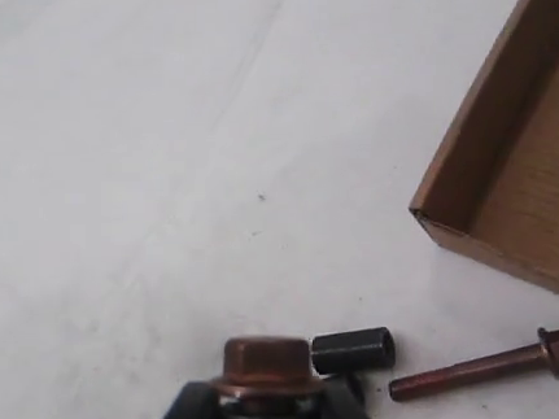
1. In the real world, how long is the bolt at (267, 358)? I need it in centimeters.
1.5cm.
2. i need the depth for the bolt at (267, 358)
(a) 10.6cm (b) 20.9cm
(a)
